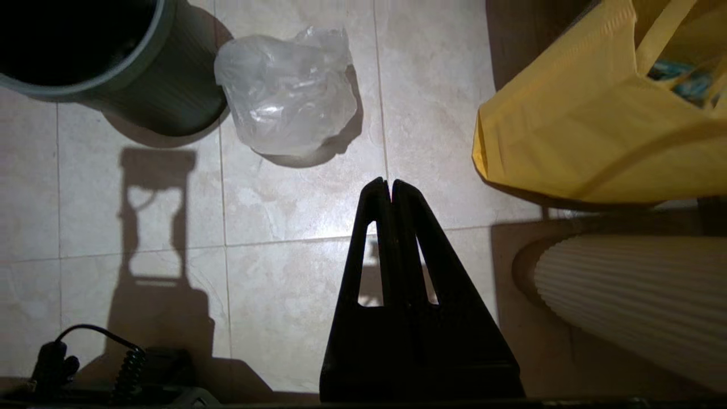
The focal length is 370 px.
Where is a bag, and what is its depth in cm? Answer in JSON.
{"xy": [281, 77], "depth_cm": 47.6}
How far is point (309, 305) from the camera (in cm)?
66.2
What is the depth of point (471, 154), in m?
0.670
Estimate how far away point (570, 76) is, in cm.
38.5
